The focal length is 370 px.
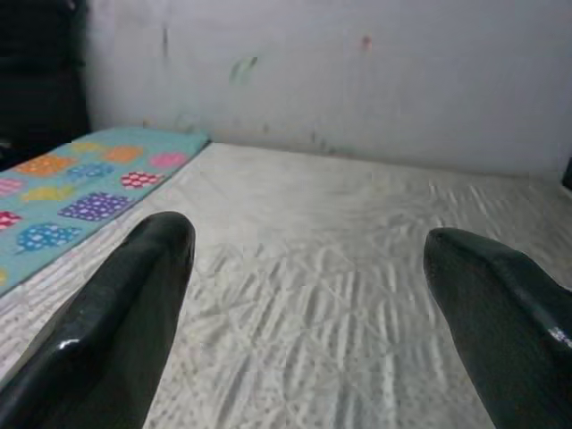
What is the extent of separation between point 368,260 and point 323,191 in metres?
0.321

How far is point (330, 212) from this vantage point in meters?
0.912

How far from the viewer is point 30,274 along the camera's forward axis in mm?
661

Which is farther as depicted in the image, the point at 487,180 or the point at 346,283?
the point at 487,180

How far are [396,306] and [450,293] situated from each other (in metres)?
0.574

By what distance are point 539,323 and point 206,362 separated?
1.675 ft

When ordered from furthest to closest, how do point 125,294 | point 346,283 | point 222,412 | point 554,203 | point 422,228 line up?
point 554,203
point 422,228
point 346,283
point 222,412
point 125,294

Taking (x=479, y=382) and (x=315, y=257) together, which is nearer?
(x=479, y=382)

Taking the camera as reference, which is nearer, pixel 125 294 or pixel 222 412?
pixel 125 294

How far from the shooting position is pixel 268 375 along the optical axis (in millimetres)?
493

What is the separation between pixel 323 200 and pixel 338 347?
486 mm

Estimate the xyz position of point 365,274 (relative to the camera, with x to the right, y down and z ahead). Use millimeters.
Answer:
(148, 114, 697)

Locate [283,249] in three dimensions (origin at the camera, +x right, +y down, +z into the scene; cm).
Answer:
(-1.0, 7.1, 75.6)

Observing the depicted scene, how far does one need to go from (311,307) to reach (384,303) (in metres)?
0.130

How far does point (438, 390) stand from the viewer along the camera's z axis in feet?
1.604

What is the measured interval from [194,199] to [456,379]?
27.55 inches

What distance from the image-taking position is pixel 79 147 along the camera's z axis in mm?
1200

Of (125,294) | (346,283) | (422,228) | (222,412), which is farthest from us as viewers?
(422,228)

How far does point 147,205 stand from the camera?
91.0 centimetres

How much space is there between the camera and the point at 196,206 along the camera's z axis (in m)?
0.907

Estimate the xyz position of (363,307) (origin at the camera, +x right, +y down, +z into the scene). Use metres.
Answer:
(0.127, 0.156, 0.619)

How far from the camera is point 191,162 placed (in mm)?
1166

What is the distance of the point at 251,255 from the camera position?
734mm
